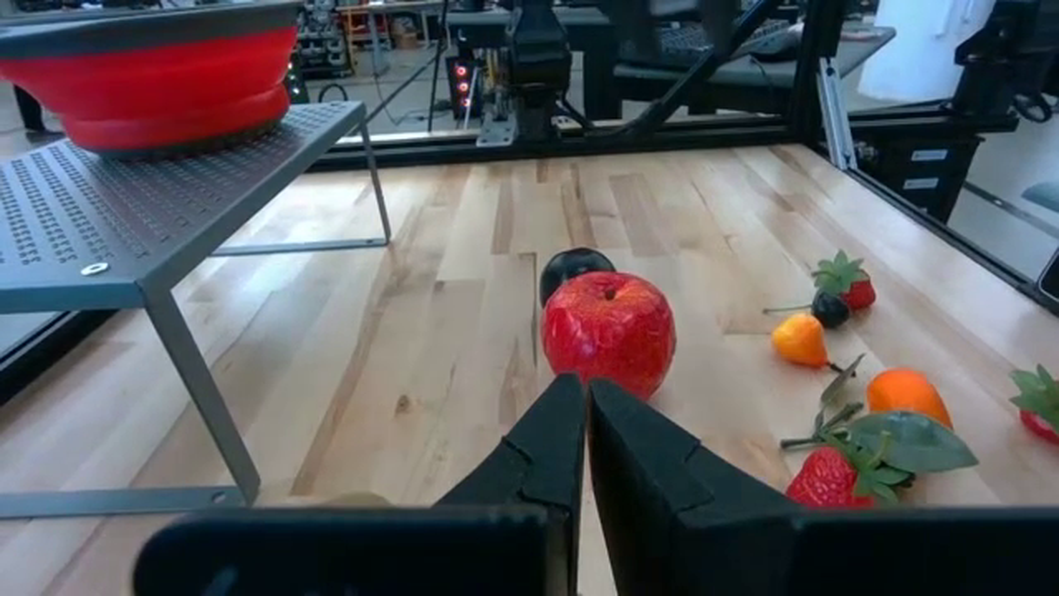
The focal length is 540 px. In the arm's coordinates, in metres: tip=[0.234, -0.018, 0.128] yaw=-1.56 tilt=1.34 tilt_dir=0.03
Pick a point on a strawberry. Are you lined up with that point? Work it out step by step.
Strawberry: at (1035, 399)
Spot straight below the gripper: below the picture
Offset right in the picture ~ 0.258 m
Offset up in the picture ~ 0.135 m
Picture right, in the arm's axes = (cos(yaw), sin(yaw)) = (cos(-1.56), sin(-1.56)) = (0.011, -1.000)
Picture up, in the arm's axes = (-sin(yaw), cos(yaw)) = (1.000, 0.011)
Move = offset right * picture right + offset up * picture up = 0.258 * (0.011, -1.000) + 0.135 * (1.000, 0.011) = (0.138, -0.257) m
Goal = tip + move = (0.234, -0.018) + (0.138, -0.257) = (0.372, -0.275) m
Length of the move = sqrt(0.138**2 + (-0.257)**2) = 0.292 m
Lined up (within 0.02 m)? 0.292 >= 0.02, so no
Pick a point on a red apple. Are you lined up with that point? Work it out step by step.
Red apple: at (608, 330)
Spot straight below the gripper: below the picture
Offset right in the picture ~ 0.023 m
Offset up in the picture ~ 0.153 m
Picture right, in the arm's axes = (cos(yaw), sin(yaw)) = (cos(-1.56), sin(-1.56)) = (0.011, -1.000)
Picture up, in the arm's axes = (-sin(yaw), cos(yaw)) = (1.000, 0.011)
Move = offset right * picture right + offset up * picture up = 0.023 * (0.011, -1.000) + 0.153 * (1.000, 0.011) = (0.153, -0.021) m
Goal = tip + move = (0.234, -0.018) + (0.153, -0.021) = (0.387, -0.039) m
Length of the move = sqrt(0.153**2 + (-0.021)**2) = 0.154 m
Lined up (within 0.02 m)? 0.154 >= 0.02, so no
